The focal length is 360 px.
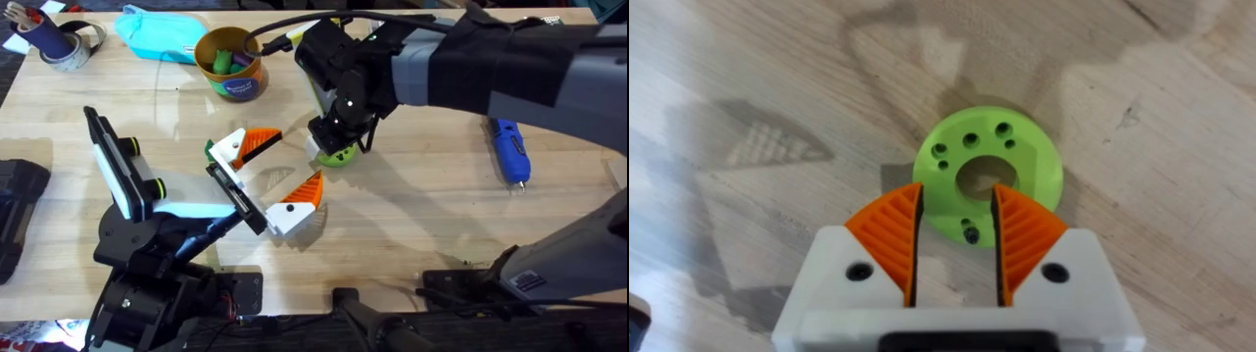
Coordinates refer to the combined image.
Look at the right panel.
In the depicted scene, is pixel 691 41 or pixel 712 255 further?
pixel 712 255

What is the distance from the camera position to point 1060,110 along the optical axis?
202mm

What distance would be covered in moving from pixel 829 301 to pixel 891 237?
36 millimetres

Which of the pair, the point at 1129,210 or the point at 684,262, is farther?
the point at 684,262

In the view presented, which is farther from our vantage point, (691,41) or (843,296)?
(691,41)

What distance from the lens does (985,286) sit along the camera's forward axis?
25.3cm

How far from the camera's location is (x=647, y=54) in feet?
0.66

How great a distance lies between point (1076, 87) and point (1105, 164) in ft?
0.17

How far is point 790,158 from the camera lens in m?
0.22

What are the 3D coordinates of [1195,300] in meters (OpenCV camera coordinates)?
(0.173, 0.090, 0.249)

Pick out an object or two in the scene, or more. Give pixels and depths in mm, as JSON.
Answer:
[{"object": "vegetable", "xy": [1006, 161], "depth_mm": 214}]

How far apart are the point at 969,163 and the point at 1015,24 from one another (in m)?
0.08

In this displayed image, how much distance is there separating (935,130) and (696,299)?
0.23 m

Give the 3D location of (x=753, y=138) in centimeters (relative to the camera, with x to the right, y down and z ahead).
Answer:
(-11.8, -2.0, 21.9)

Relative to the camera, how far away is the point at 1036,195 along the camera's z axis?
0.21 meters

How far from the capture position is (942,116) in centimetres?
20.7

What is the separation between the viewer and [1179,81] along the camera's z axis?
0.19 m

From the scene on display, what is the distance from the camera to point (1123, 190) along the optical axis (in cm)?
21.9
